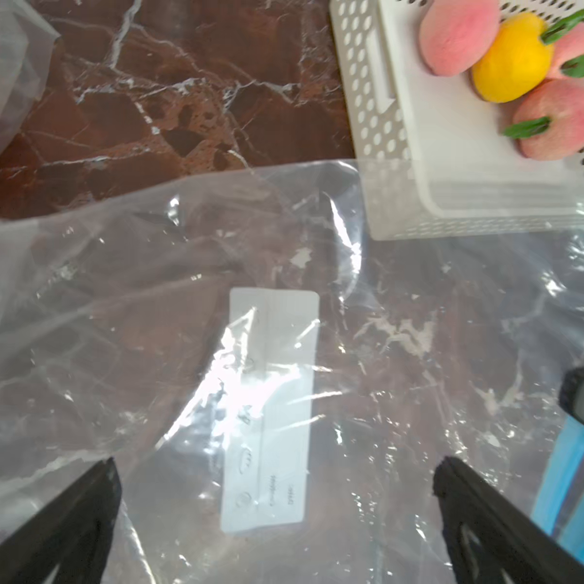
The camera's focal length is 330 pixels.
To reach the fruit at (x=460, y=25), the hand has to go right.
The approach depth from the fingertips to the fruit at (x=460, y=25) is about 32.0 centimetres.
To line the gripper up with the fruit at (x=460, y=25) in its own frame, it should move 17.3 centimetres right and 15.8 centimetres up.
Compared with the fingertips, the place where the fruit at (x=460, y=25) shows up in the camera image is higher.
